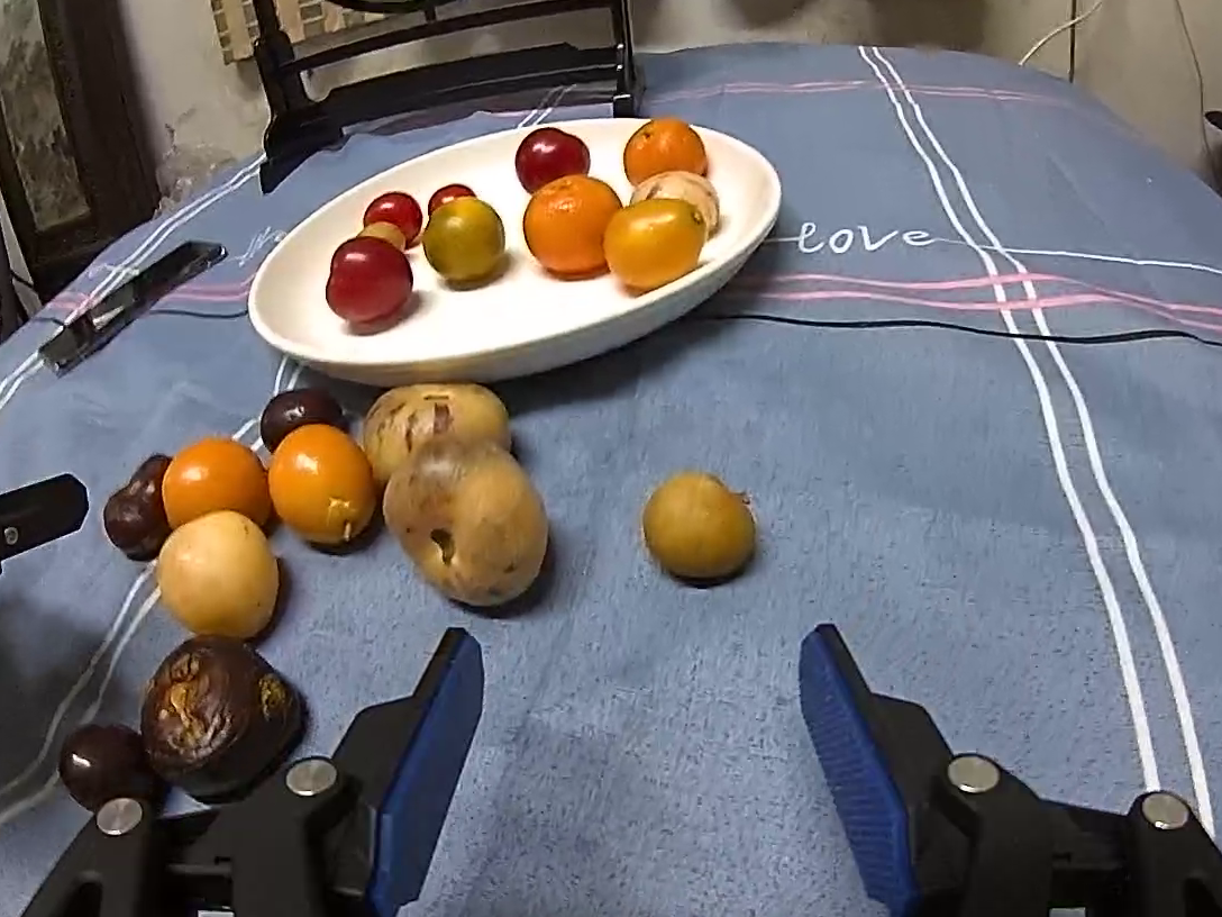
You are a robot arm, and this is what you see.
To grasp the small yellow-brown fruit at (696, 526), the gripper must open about 2.9 cm.
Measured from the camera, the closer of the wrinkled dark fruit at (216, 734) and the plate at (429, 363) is the wrinkled dark fruit.
